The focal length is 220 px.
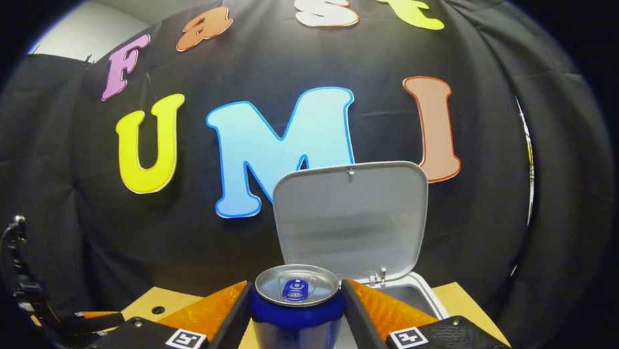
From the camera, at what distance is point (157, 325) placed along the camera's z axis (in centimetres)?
5.1

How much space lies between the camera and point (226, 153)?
17.54 inches

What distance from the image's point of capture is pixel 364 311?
90 millimetres

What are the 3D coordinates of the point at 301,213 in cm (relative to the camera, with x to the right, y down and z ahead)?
(-0.9, 5.1, 24.2)

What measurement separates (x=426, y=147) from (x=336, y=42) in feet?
1.184

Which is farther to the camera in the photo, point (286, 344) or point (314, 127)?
point (314, 127)

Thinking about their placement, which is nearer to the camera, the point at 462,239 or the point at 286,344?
the point at 286,344

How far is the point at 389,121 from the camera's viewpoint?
1.412 ft

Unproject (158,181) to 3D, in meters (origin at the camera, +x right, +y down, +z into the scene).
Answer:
(-0.394, 0.013, 0.458)

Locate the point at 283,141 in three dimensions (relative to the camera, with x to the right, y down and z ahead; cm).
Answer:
(-5.2, -7.7, 43.1)

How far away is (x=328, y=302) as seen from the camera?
0.352ft

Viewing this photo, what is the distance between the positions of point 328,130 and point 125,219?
685mm

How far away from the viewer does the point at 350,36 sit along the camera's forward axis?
1.437ft

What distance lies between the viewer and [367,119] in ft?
1.413

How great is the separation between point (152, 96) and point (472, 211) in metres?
0.990

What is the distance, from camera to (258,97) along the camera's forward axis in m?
0.446

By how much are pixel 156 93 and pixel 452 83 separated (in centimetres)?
82.7

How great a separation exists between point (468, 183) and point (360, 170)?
1.400 ft

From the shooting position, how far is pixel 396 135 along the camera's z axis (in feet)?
1.417

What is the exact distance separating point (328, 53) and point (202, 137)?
37.9 centimetres
